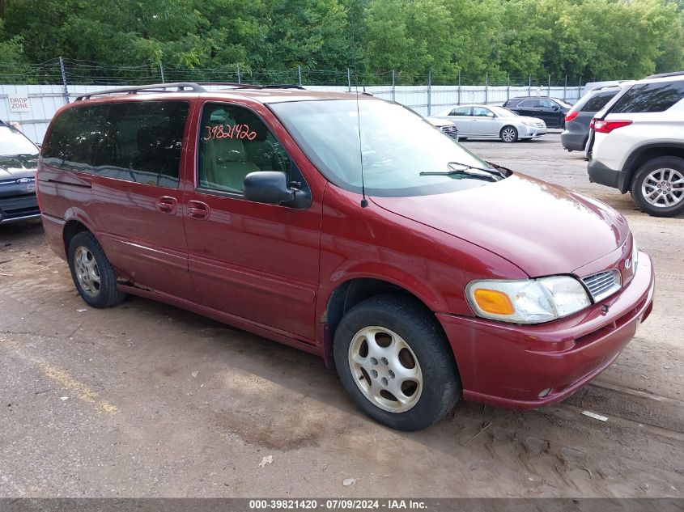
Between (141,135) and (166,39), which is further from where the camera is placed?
(166,39)

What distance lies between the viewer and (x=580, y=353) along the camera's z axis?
8.99 ft

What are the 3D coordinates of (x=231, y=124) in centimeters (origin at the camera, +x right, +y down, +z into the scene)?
(-72, -86, 384)

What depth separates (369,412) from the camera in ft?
10.9

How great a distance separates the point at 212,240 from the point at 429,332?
5.52ft

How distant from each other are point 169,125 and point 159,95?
362 millimetres

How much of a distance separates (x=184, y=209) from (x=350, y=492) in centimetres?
221

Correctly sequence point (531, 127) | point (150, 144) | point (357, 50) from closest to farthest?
point (150, 144) → point (531, 127) → point (357, 50)

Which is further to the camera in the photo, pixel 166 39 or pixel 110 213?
pixel 166 39

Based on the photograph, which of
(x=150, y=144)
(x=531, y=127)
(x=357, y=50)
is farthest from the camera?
(x=357, y=50)

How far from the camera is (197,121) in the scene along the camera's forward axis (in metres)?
3.99

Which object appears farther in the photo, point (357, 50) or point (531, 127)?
point (357, 50)

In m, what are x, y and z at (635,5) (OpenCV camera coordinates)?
(26.97, -23.10, 54.12)

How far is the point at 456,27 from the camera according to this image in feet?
143

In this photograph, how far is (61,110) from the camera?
5.34m

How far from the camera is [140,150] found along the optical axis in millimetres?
4398

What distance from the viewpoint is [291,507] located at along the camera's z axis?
2.71m

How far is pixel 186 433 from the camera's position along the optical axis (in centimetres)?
330

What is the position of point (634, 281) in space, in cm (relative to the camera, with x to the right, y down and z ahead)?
(166, 14, 334)

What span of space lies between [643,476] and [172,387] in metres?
2.75

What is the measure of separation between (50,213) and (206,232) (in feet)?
7.70

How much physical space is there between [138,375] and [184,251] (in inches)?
35.4

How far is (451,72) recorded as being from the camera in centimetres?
4022
